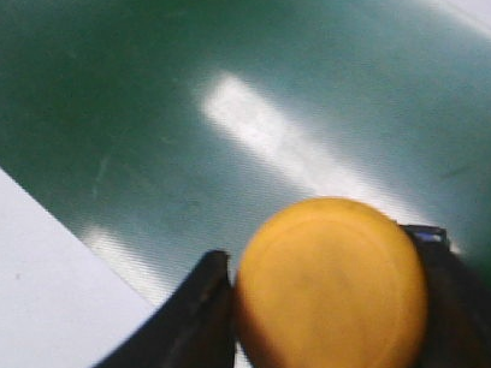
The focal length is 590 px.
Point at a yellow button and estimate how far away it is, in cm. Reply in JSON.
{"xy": [331, 289], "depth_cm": 9.8}
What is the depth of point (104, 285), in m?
0.29
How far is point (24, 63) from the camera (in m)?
0.24
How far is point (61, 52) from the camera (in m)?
0.24
